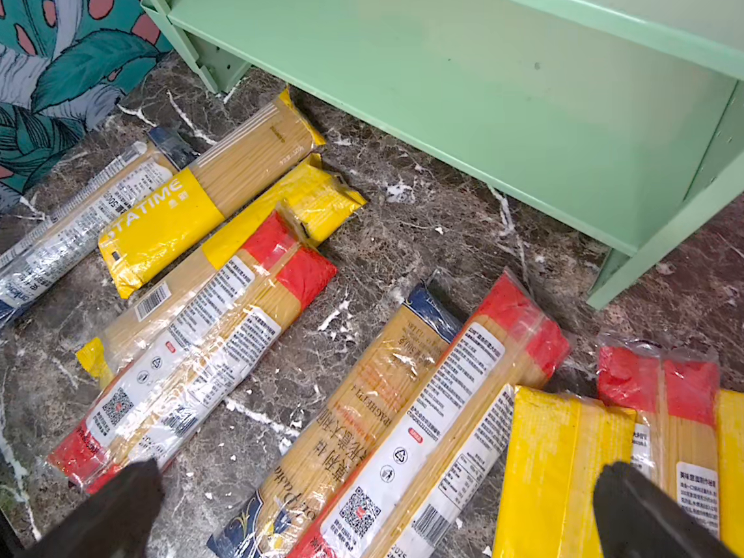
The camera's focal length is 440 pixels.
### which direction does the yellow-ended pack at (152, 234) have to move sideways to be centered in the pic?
right

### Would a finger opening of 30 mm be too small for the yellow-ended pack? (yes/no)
Yes

